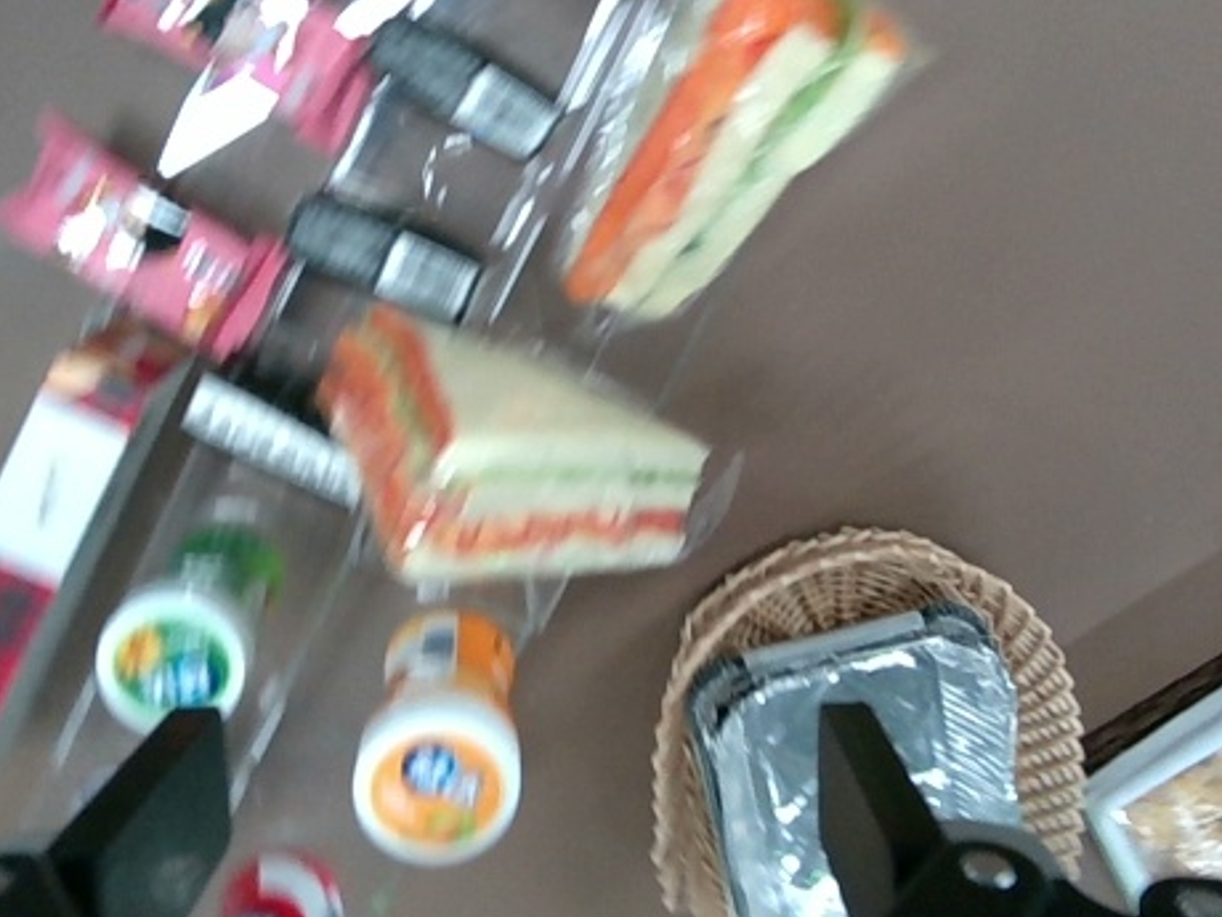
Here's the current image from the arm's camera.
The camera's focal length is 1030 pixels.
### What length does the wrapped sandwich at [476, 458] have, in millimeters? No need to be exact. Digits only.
140

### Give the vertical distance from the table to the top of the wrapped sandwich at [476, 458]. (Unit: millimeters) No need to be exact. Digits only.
254

